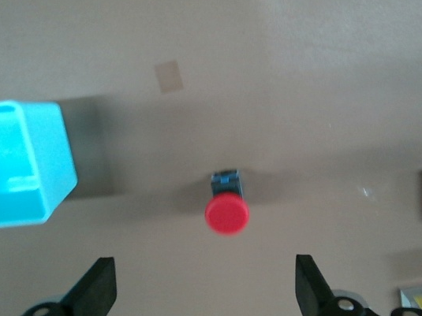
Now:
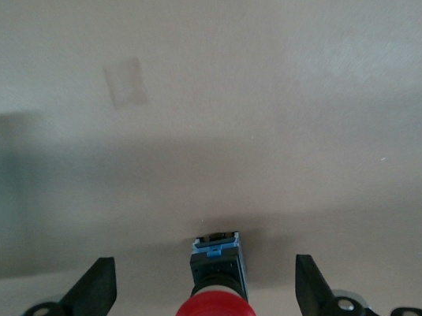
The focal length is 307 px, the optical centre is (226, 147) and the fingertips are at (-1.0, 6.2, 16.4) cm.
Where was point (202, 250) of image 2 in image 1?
[217, 179]
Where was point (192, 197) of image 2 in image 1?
[211, 148]
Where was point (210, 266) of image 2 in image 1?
[222, 188]
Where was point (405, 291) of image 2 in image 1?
[341, 207]
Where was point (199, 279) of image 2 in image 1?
[217, 193]
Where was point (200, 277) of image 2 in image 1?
[217, 192]
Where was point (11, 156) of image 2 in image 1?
[96, 122]
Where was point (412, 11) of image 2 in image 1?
[352, 31]
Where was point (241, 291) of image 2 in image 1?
[241, 199]
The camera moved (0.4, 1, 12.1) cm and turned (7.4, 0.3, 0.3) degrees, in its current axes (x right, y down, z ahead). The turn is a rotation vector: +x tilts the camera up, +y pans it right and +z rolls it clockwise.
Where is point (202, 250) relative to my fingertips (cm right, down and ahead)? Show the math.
Match in image 1: (217, 179)
Lens distortion: small
Corrected for the turn = (217, 179) rotated by (-7.4, -0.3, -0.3) degrees = (215, 220)
Shift in y = 220 - 250 = -30 px
Pixels from centre = 220 - 147 = 73 px
Depth = (focal length · move down - pixels from centre · move ahead) / shift = (307 · 1 - 73 · 12.1) / (-30) = (307 - 883.3) / (-30) = -576.3 / (-30) = 19.2 cm
Right of the camera = (x - centre x) · depth / focal length = (202 - 226) · 19.2 / 307 = -1.5 cm
Down from the camera = (y - centre y) · depth / focal length = (250 - 147) · 19.2 / 307 = 6.4 cm
Offset = (right, down, depth) - fingertips = (-1.5, 6.4, 19.2) - (-1.0, 6.2, 16.4) = (-0.5, 0.2, 2.8) cm
Between the fingers? no
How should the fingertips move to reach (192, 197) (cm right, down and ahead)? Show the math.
Match in image 1: (211, 148)
Lens distortion: small
Corrected for the turn = (211, 148) rotated by (-7.4, -0.3, -0.3) degrees = (209, 188)
Shift in x = 209 - 192 = 17 px
Pixels from centre = 209 - 226 = -17 px
Depth = (focal length · move right - pixels from centre · move ahead) / shift = (307 · 0.4 - (-17) · 12.1) / 17 = (122.8 - (-205.7)) / 17 = 328.5 / 17 = 19.3 cm
Right of the camera = (x - centre x) · depth / focal length = (192 - 226) · 19.3 / 307 = -2.1 cm
Down from the camera = (y - centre y) · depth / focal length = (197 - 147) · 19.3 / 307 = 3.1 cm
Offset = (right, down, depth) - fingertips = (-2.1, 3.1, 19.3) - (-1.0, 6.2, 16.4) = (-1.1, -3.1, 2.9) cm
Between the fingers? no
